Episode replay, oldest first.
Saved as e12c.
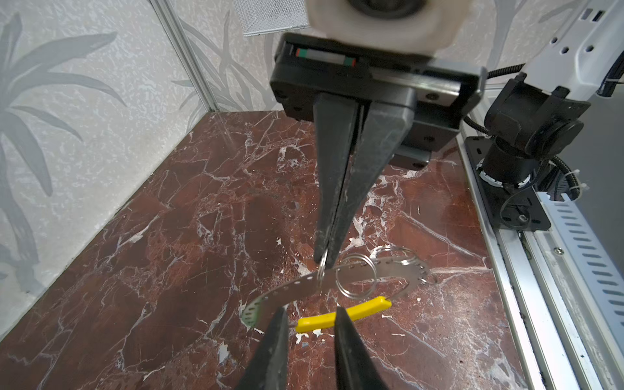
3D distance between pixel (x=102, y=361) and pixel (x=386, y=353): 37.8 centimeters
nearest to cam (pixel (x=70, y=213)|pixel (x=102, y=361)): pixel (x=102, y=361)
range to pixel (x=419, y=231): 34.3 centimeters
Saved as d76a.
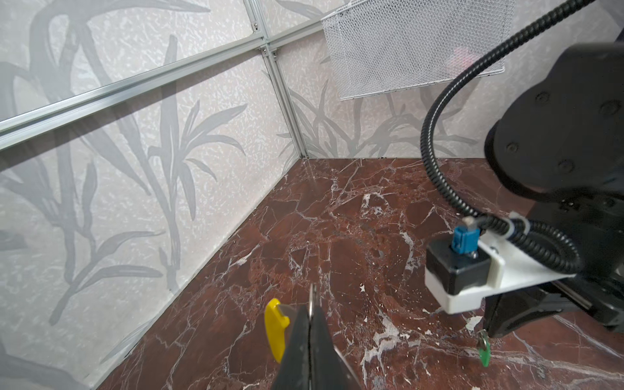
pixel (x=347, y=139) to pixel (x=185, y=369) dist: 71.6 centimeters
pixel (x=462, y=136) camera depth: 60.8 centimeters
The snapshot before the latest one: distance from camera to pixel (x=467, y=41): 51.3 centimeters
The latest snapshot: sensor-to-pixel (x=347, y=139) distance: 79.4 centimeters
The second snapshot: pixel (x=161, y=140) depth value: 50.1 centimeters
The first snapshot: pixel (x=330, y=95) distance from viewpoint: 10.5 centimeters
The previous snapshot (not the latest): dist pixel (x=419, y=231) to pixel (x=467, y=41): 47.0 centimeters
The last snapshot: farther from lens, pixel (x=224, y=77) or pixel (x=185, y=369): pixel (x=224, y=77)
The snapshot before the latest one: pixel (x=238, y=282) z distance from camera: 33.7 centimeters
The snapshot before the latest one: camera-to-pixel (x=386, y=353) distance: 25.5 centimeters
